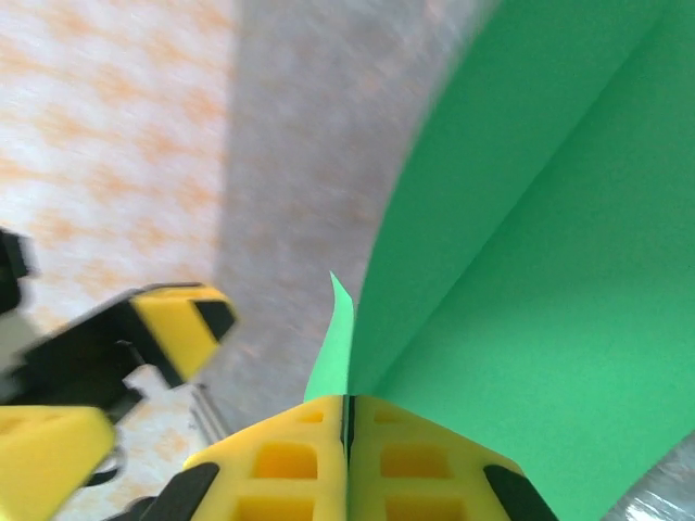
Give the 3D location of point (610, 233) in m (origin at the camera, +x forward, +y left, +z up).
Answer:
(0.154, -0.095, 0.008)

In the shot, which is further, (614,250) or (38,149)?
(38,149)

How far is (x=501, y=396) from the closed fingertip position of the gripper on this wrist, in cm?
10.9

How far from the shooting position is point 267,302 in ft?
1.528

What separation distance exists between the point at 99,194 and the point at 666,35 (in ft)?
2.218

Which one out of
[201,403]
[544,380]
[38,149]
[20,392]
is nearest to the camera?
[544,380]

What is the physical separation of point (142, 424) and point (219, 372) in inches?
7.80

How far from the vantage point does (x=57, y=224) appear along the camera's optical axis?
0.596m

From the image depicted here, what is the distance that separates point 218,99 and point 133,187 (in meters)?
0.200

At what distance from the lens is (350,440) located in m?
0.070

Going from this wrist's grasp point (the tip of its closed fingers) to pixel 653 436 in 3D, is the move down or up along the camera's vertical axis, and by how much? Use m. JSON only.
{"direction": "down", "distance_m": 0.028}

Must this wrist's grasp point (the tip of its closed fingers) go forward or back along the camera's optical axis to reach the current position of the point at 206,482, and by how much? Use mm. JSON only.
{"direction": "back", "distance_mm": 36}

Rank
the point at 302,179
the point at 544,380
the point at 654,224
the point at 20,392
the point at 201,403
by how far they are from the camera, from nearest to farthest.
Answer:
the point at 654,224, the point at 544,380, the point at 20,392, the point at 302,179, the point at 201,403

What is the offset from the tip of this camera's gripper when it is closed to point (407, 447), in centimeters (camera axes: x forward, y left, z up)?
(-2.5, -0.9, 0.4)

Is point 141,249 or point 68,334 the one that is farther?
point 141,249

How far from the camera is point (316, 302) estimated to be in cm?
36.9

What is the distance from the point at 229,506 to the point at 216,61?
0.756m

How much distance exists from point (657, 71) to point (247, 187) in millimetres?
464

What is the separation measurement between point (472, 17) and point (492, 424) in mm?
211

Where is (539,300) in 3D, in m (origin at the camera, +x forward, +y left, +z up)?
(0.169, -0.075, -0.017)

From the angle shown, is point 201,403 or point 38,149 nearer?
point 38,149

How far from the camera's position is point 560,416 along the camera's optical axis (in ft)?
0.541

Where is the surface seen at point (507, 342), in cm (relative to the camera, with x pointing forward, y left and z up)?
(17.7, -6.5, -3.6)

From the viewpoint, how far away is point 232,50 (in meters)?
0.702

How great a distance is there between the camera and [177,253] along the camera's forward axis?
2.255 feet

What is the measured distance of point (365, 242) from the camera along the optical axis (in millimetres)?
312

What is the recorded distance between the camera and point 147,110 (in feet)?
2.114
